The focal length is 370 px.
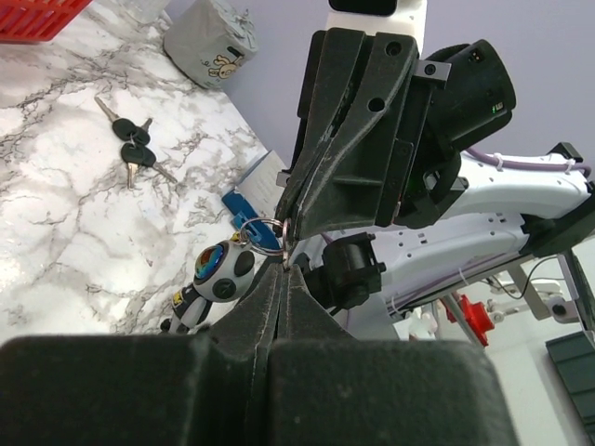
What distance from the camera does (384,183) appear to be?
204mm

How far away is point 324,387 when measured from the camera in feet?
0.102

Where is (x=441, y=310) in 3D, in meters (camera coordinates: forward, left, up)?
(1.367, -0.532, -0.314)

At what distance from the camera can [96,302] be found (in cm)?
31.9

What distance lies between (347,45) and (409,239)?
33.6 cm

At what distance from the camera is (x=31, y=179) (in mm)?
322

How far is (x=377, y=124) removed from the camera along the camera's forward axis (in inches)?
7.83

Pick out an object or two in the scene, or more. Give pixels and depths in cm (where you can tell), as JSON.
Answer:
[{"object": "panda charm", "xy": [219, 269]}, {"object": "key", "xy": [131, 146], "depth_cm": 43.3}]

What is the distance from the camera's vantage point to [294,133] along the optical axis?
0.748 m

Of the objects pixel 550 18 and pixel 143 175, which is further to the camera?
pixel 550 18

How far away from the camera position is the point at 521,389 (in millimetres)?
2506

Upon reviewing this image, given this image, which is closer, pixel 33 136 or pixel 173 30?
pixel 33 136

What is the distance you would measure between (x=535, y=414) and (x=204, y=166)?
2.879 meters

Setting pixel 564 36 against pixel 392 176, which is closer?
pixel 392 176

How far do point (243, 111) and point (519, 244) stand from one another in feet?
1.830

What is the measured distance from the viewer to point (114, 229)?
367mm

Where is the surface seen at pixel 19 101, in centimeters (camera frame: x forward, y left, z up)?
(34.8, 27.2, 12.2)

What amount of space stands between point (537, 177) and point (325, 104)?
1.010 ft
